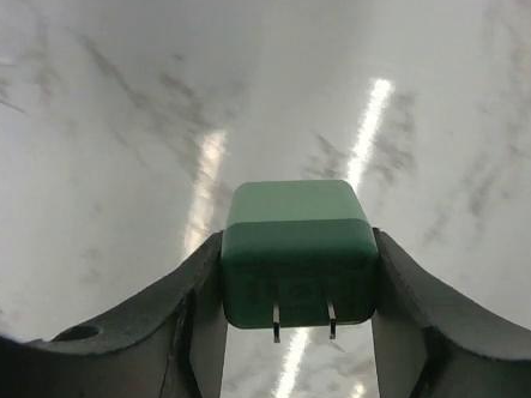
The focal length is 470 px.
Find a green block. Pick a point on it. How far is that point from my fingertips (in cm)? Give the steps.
Where the fingertips would meet: pixel (301, 240), depth ≈ 14.9 cm
Green block: pixel (301, 252), depth ≈ 11.7 cm
Forward = object depth - fingertip depth = 11.7 - 14.9 = -3.2 cm
Right of the fingertips ≈ 0.0 cm
Down from the fingertips ≈ -0.1 cm
Total distance = √(forward² + right² + down²) = √((-3.2)² + 0.0² + (-0.1)²) = 3.2 cm
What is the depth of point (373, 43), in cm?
20.6
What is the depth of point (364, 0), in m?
0.195
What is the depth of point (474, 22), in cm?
22.3
